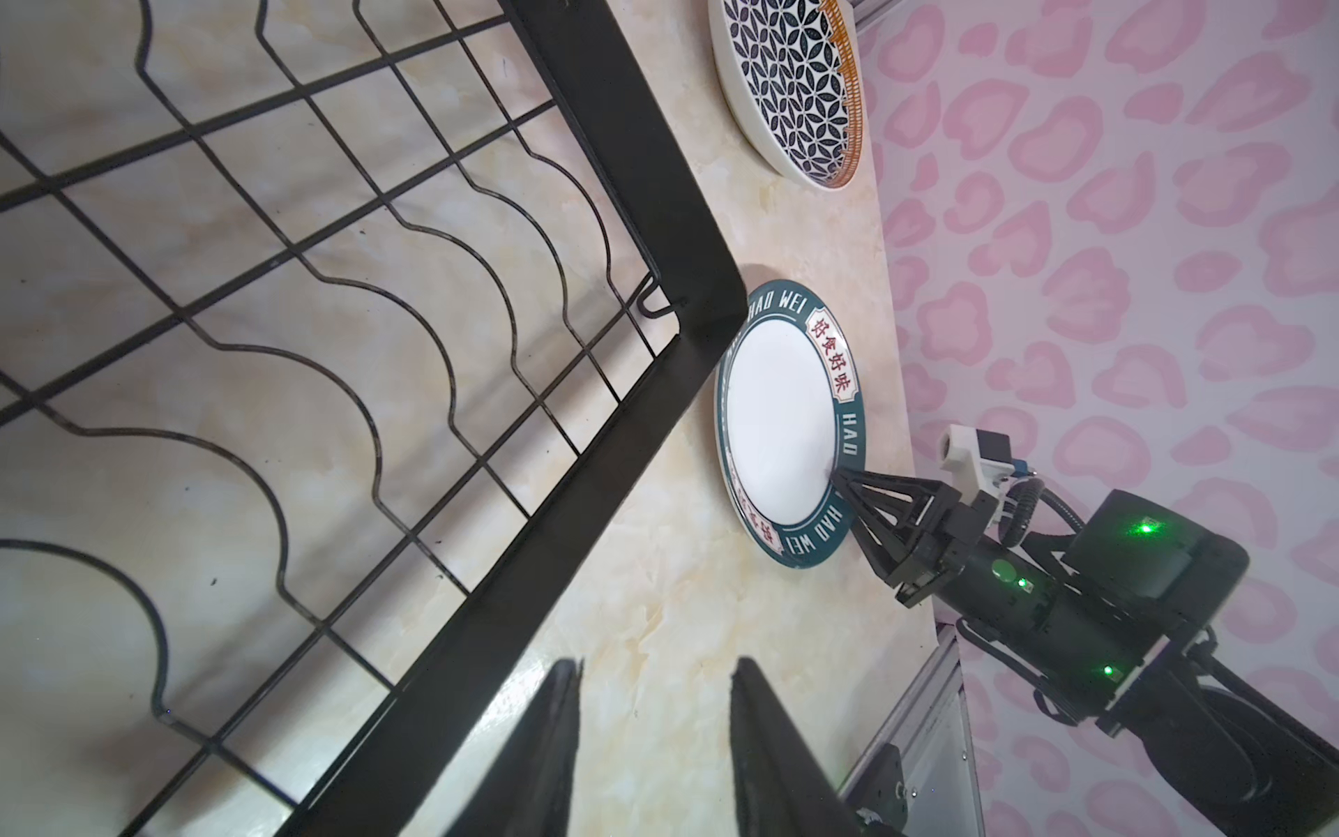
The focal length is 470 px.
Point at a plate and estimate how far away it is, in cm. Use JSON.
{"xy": [788, 381], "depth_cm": 37.7}
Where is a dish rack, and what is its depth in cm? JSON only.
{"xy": [365, 794], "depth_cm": 12.6}
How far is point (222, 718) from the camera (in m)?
0.14
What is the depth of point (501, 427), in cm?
20.7
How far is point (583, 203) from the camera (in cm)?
24.7
